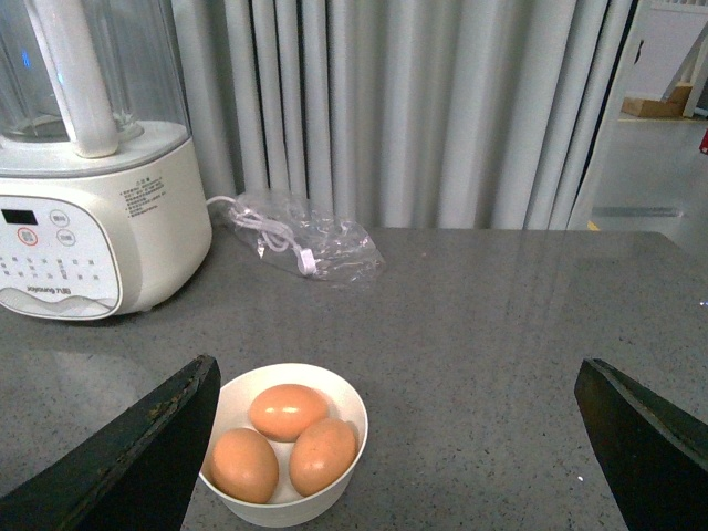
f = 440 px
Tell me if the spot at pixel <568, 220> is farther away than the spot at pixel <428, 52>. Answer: yes
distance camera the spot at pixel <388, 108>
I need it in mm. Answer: 615 mm
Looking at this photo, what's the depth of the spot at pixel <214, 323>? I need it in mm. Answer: 471 mm
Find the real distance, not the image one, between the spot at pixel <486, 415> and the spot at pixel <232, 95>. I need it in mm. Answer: 509 mm
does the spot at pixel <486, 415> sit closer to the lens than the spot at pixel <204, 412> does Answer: no
